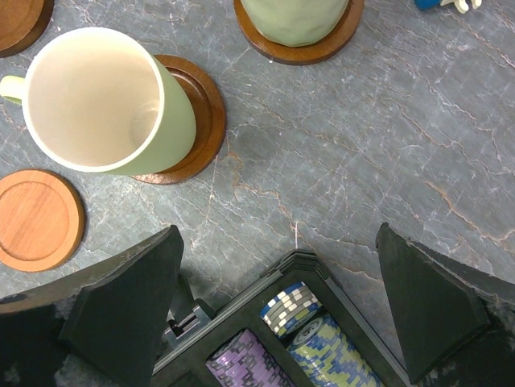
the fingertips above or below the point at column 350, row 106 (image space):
below
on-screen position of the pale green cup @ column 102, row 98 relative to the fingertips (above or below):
above
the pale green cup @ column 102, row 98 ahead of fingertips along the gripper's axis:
0.126 meters
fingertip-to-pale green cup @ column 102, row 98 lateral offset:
0.126 meters to the left
